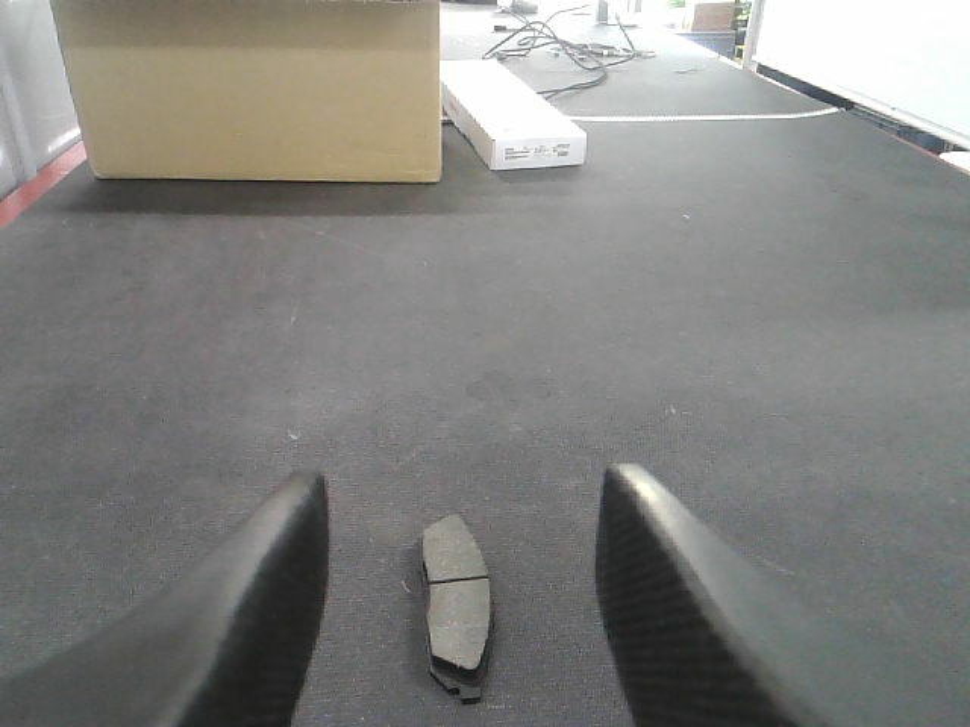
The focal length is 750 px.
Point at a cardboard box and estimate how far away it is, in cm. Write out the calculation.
Pixel: (193, 90)
Endpoints: (71, 90), (438, 90)
Span in the image = 438 − 71 = 367 px
Physical span ≈ 44.7 cm
Depth = focal length × physical span ÷ span in the image = 750 × 44.7 ÷ 367 = 91.3 cm
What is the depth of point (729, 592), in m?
0.08
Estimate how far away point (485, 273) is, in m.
0.77
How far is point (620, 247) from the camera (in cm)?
83.2
